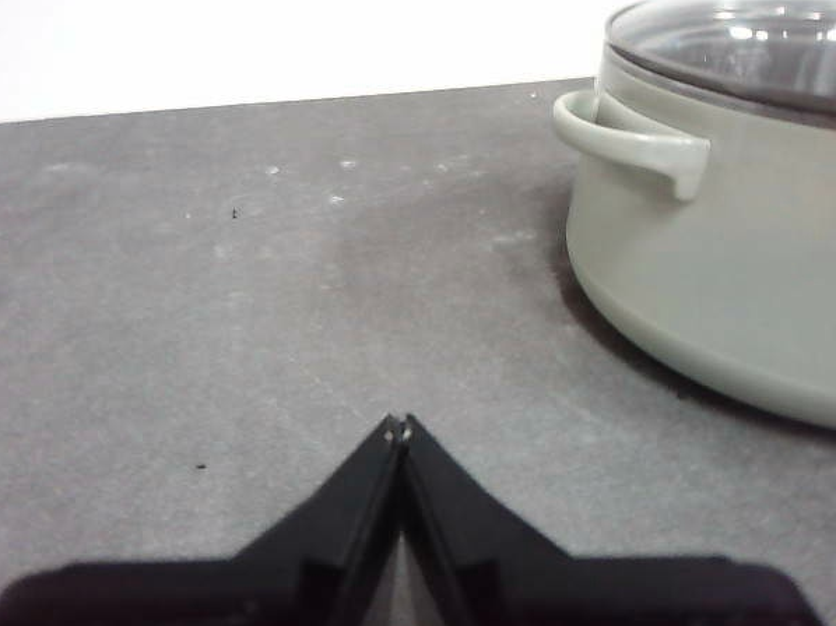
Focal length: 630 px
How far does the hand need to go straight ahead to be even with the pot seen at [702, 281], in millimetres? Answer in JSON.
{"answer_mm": 126}
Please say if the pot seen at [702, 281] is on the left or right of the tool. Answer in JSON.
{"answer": "right"}
